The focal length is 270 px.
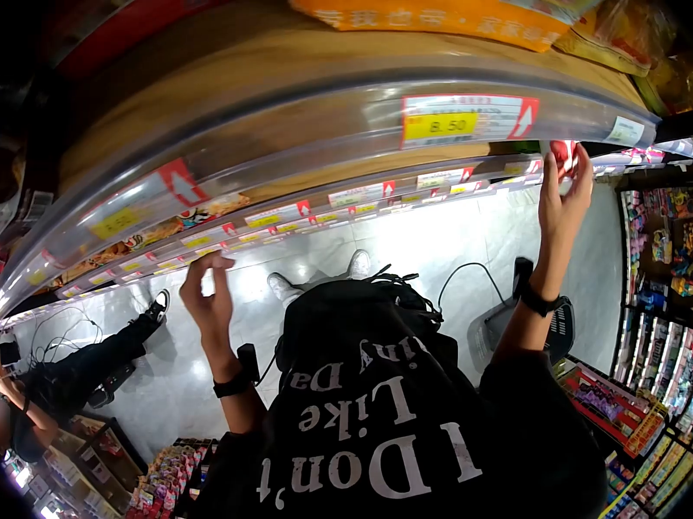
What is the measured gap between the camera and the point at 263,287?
1484mm

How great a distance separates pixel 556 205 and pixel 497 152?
14.3 cm

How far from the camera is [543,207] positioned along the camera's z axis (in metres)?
0.274

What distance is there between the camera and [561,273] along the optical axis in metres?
0.286

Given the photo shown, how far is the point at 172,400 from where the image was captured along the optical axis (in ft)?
5.052

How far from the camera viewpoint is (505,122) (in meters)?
0.124

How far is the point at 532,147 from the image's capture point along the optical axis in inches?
12.15

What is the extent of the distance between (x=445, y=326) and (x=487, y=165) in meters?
1.351

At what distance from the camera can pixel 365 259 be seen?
4.758 ft

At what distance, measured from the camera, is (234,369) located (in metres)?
0.373

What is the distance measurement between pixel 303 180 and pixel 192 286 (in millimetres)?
208

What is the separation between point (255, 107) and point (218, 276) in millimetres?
278

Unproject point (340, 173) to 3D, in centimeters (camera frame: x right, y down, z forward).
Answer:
(-0.9, -11.6, 34.5)

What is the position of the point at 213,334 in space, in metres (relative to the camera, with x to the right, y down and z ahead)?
(-0.192, 0.107, 0.339)

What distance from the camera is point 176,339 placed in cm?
143.3

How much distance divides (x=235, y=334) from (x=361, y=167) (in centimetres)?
151.3

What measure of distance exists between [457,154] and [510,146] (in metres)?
0.104

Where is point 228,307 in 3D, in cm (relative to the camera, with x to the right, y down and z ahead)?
(-16.7, 6.7, 34.5)
